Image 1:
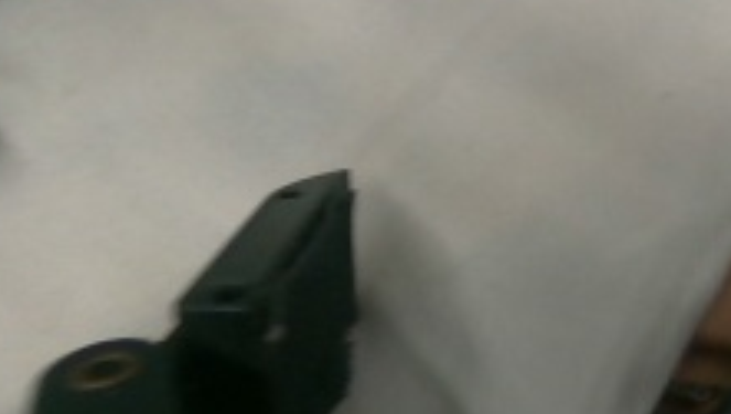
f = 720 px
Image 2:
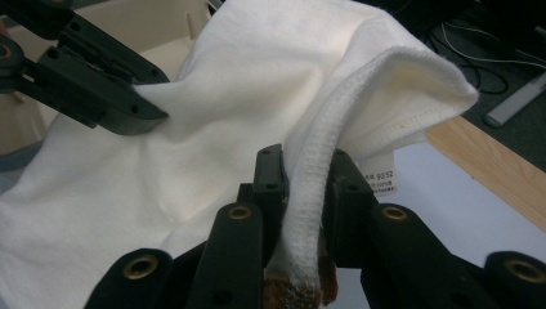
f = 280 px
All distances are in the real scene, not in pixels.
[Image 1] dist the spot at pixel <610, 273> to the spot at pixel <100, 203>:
76mm
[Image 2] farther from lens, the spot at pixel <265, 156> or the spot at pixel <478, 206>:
the spot at pixel <478, 206>
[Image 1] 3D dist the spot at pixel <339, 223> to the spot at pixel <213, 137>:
41mm
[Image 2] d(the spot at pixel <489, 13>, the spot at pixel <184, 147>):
2117mm
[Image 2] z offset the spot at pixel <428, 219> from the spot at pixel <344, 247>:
202mm
